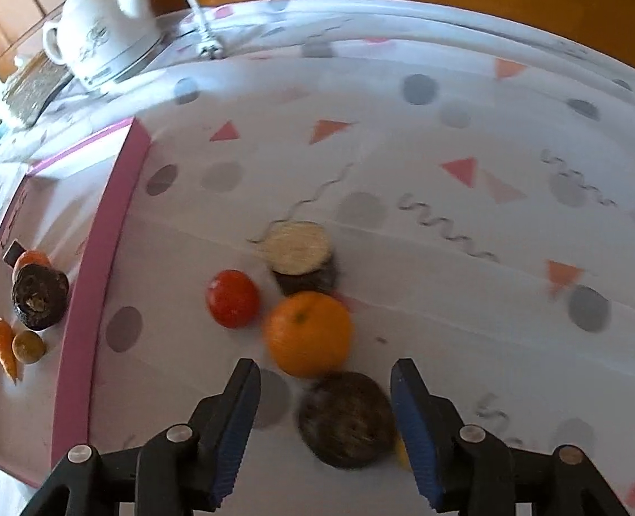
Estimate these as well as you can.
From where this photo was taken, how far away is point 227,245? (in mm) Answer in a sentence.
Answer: Point 227,245 lies at roughly 208 millimeters from the camera.
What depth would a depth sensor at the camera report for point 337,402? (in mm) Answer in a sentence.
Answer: The estimated depth of point 337,402 from the camera is 135 millimeters.
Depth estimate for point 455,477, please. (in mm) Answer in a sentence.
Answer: Point 455,477 lies at roughly 59 millimeters from the camera.
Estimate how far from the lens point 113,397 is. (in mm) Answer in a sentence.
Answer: The depth of point 113,397 is 170 millimeters.
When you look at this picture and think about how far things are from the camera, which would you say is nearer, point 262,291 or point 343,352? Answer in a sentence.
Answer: Comparing point 262,291 with point 343,352, the nearer to the camera is point 343,352.
